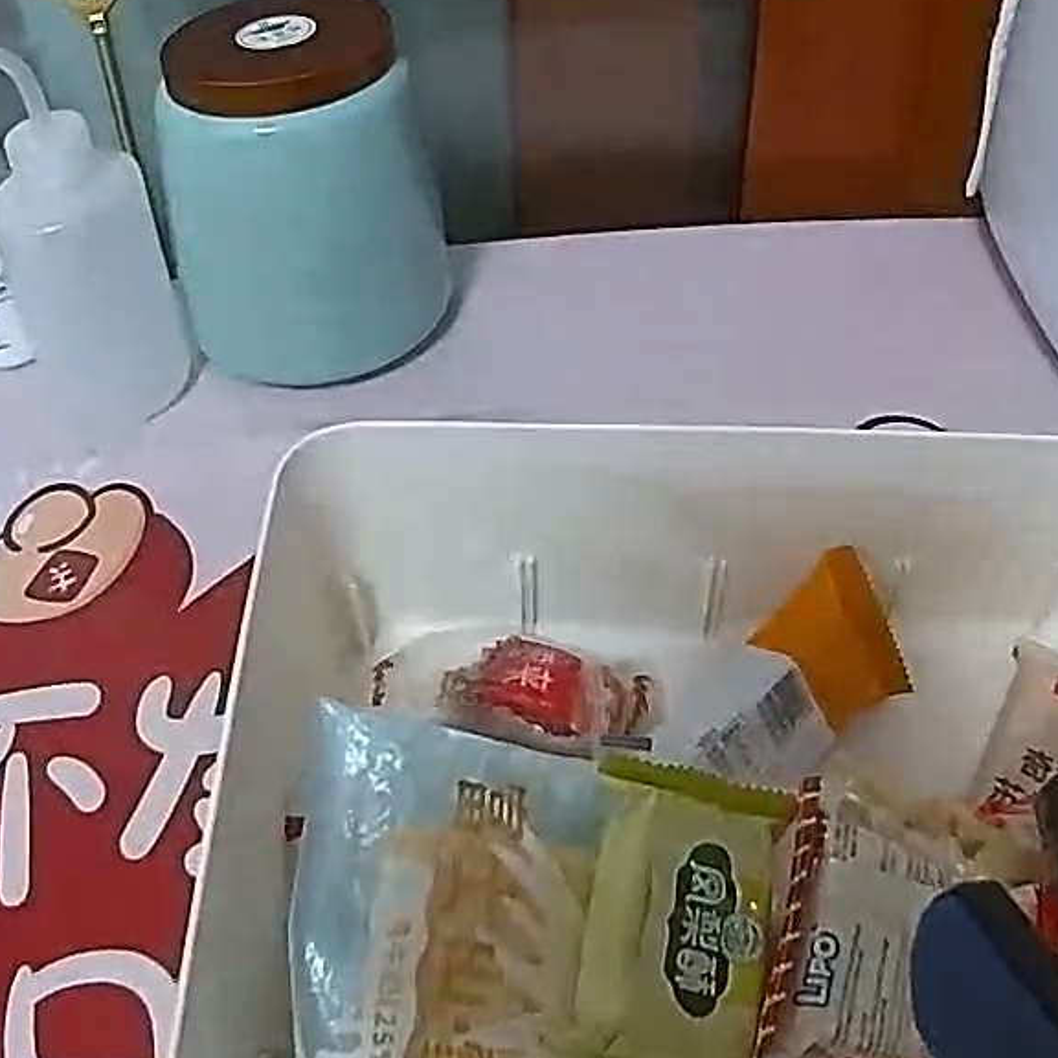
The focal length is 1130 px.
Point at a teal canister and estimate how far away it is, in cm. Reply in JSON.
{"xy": [305, 217], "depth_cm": 38.5}
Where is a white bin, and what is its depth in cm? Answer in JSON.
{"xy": [612, 540], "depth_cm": 33.1}
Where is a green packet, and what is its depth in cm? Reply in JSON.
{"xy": [673, 954], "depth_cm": 21.6}
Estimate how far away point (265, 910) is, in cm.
25.4
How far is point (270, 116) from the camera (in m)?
0.36
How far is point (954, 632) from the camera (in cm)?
34.4
